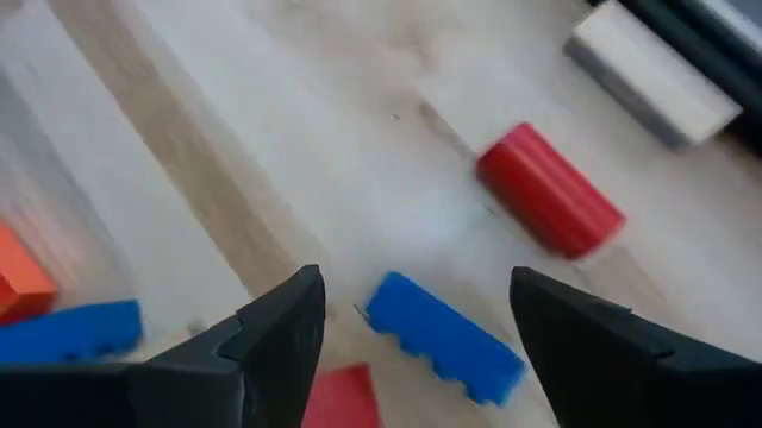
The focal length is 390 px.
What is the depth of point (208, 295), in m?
0.20
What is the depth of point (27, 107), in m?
0.23
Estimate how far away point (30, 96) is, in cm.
22.6
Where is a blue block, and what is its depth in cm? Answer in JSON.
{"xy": [75, 334], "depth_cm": 18.3}
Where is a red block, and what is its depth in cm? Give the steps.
Location: (564, 212)
Edges: (497, 143), (599, 246)
Span in pixels = sqrt((599 - 497)^2 + (246 - 143)^2) = 145 px
Real span: about 6.4 cm
Distance = focal length * real span / span in pixels = 390 * 6.4 / 145 = 17.2 cm
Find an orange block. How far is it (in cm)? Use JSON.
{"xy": [27, 287], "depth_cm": 20.2}
